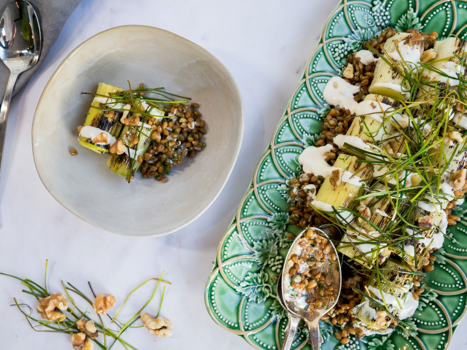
- the white ceramic bowl at column 90, row 167 width, estimated: 18.0 cm
- the grilled leek at column 134, row 141 span across: 2.7 cm
